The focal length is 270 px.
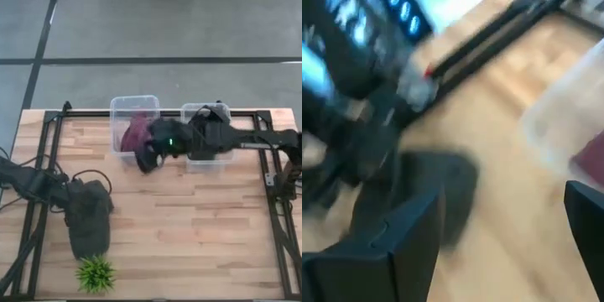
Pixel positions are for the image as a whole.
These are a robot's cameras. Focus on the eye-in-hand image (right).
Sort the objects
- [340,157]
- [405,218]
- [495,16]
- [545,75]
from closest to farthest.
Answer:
1. [405,218]
2. [340,157]
3. [545,75]
4. [495,16]

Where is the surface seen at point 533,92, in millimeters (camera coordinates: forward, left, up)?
(467, -142, 103)

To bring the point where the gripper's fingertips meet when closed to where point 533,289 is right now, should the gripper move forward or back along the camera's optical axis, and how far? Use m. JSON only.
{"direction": "forward", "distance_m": 0.226}

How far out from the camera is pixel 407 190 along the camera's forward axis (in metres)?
0.409

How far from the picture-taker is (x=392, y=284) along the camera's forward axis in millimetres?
61

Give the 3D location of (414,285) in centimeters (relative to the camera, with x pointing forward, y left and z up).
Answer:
(7.4, 1.0, -3.6)

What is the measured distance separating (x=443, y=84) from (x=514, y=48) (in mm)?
161

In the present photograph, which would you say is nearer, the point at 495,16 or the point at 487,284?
the point at 487,284

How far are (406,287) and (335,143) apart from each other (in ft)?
0.906

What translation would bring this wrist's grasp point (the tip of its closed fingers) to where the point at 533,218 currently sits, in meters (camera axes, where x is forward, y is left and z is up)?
(0.264, -0.089, -0.076)

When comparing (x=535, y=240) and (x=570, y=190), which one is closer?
(x=570, y=190)

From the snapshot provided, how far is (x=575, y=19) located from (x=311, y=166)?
0.560 m

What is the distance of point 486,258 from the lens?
37.6 cm

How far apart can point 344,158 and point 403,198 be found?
0.355 feet

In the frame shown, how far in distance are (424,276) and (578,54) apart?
1.619 feet

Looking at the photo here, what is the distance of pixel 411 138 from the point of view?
21.38 inches

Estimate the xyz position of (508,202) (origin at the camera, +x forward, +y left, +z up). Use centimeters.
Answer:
(39.7, -8.3, -7.7)

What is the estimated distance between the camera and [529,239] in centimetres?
36.1

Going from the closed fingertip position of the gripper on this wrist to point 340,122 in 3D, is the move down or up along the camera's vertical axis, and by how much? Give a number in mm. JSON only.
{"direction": "up", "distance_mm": 49}

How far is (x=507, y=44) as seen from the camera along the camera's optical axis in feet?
1.780

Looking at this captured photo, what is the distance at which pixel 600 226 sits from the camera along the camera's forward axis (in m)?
0.074

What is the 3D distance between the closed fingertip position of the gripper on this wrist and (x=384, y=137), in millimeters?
255

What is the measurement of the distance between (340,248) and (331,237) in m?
0.509

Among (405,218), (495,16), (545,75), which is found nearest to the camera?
(405,218)

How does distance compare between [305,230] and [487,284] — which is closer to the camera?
[487,284]

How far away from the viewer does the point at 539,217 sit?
0.368 meters

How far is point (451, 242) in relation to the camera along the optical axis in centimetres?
40.9
